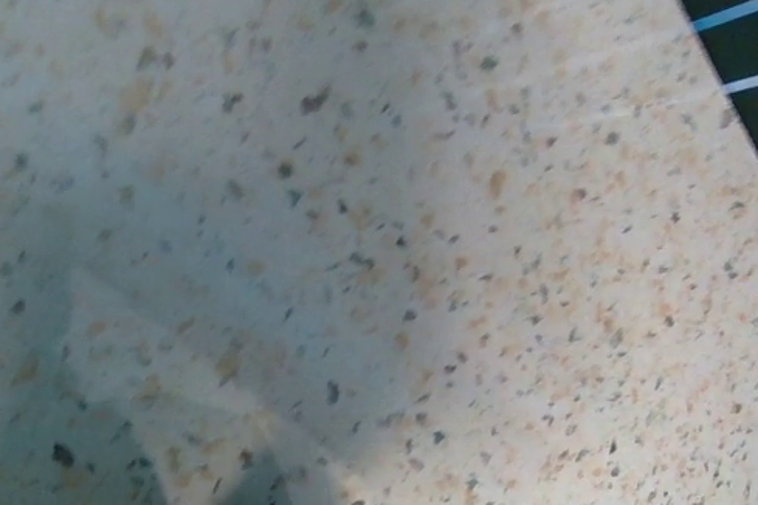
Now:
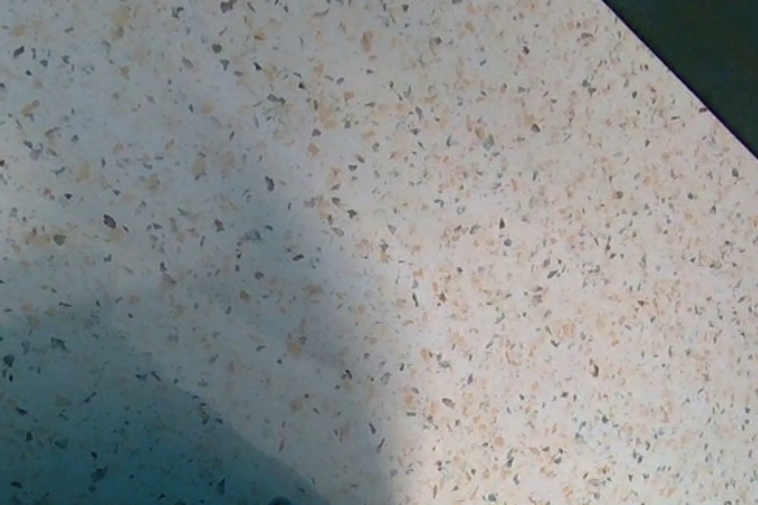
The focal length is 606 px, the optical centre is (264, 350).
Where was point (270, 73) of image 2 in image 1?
[360, 220]
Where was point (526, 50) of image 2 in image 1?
[676, 218]
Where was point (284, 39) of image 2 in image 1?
[388, 169]
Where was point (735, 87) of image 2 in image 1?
out of view
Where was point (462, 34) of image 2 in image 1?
[611, 189]
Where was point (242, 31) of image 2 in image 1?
[329, 149]
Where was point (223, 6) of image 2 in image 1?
[307, 105]
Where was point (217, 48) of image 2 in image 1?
[287, 172]
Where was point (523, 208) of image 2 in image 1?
[639, 427]
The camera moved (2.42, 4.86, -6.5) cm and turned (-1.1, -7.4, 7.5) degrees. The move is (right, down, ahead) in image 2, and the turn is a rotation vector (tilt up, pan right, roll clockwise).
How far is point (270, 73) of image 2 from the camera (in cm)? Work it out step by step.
In image 1: (360, 220)
Lens distortion: small
Without the rotation = (360, 220) rotated by (1.1, 7.4, -7.5) degrees = (423, 187)
Shift in x = 423 − 270 = 153 px
Pixels from centre = 423 − 264 = 159 px
Depth = (focal length × move right − pixels from centre × move ahead) ÷ shift = (606 × 2.42 − 159 × (-6.5)) ÷ 153 = (1466.52 − (-1033.5)) ÷ 153 = 2500.02 ÷ 153 = 16.3 cm
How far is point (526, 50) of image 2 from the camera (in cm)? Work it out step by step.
In image 1: (676, 218)
Lens distortion: small
Without the rotation = (676, 218) rotated by (1.1, 7.4, -7.5) degrees = (780, 127)
Shift in x = 780 − 526 = 254 px
Pixels from centre = 780 − 264 = 516 px
Depth = (focal length × move right − pixels from centre × move ahead) ÷ shift = (606 × 2.42 − 516 × (-6.5)) ÷ 254 = (1466.52 − (-3354)) ÷ 254 = 4820.52 ÷ 254 = 19.0 cm
